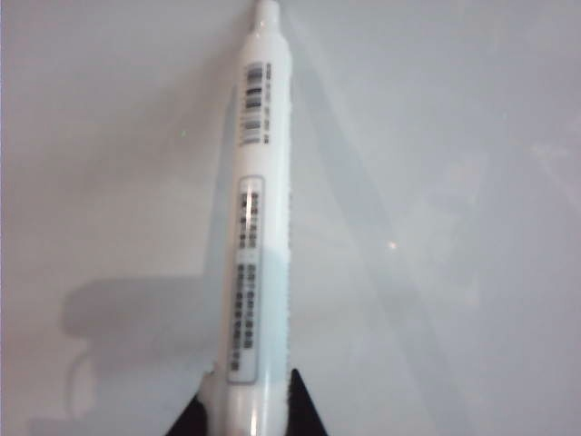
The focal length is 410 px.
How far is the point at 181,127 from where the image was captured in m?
0.244

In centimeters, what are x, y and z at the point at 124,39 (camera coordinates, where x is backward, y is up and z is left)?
(-24.1, 10.3, 9.9)

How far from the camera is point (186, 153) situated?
0.802 feet

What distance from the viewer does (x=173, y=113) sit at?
24.3 cm

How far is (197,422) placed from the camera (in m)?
0.079

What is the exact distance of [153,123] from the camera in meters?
0.244

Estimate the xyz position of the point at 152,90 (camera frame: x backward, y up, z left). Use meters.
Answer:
(-0.242, 0.074, 0.083)

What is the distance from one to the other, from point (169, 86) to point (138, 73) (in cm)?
2.0

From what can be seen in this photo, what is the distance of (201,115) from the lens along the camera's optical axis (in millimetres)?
242

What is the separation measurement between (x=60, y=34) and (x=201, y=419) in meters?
0.249

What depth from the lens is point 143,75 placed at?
24.2cm

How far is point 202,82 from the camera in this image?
24.0 cm
